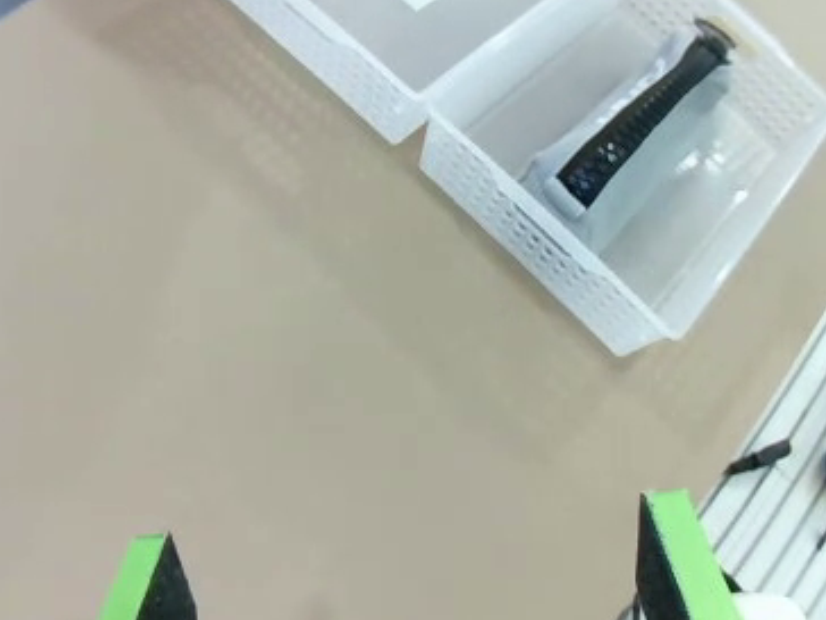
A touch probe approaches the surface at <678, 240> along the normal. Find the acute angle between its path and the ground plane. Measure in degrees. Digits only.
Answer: 89
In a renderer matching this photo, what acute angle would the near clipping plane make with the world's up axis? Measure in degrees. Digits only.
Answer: 65
